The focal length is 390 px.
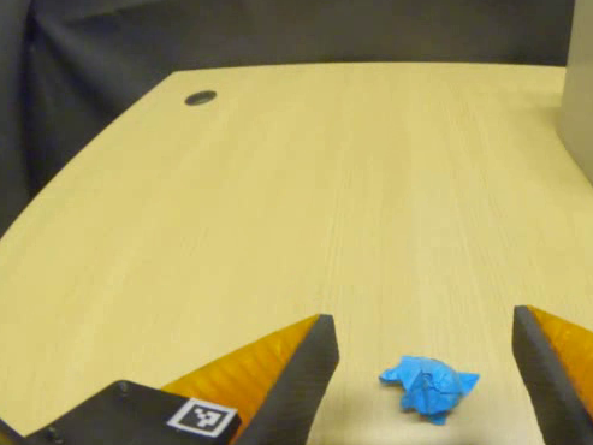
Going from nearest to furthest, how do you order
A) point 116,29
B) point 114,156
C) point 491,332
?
1. point 491,332
2. point 114,156
3. point 116,29

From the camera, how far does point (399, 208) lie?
14.12 inches

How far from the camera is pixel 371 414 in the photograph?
0.719 ft

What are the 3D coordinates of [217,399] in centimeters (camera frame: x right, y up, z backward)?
(-2.6, -5.8, -9.9)

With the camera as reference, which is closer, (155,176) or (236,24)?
(155,176)

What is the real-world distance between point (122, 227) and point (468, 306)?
35.5cm

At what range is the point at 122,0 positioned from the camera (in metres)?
0.674

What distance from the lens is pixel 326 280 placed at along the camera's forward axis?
0.310m

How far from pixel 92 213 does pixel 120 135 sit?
0.218m

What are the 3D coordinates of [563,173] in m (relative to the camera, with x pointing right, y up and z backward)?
(0.292, 0.052, -0.348)

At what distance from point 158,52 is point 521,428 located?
3.098 ft

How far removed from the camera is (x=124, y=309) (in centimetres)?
31.8

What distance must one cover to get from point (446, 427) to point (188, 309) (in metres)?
0.216

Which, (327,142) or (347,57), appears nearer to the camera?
(327,142)

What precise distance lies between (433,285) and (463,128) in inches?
11.17

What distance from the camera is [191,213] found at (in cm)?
40.4

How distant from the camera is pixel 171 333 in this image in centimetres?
29.3

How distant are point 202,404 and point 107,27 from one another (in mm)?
945

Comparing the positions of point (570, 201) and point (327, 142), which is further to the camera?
point (327, 142)

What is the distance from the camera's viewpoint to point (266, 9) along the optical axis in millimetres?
654

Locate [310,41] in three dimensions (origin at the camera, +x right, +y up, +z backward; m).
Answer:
(0.012, 0.405, -0.693)

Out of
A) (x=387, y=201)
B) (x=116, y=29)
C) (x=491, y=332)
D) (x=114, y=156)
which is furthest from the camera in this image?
(x=116, y=29)

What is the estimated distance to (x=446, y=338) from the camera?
0.814 feet
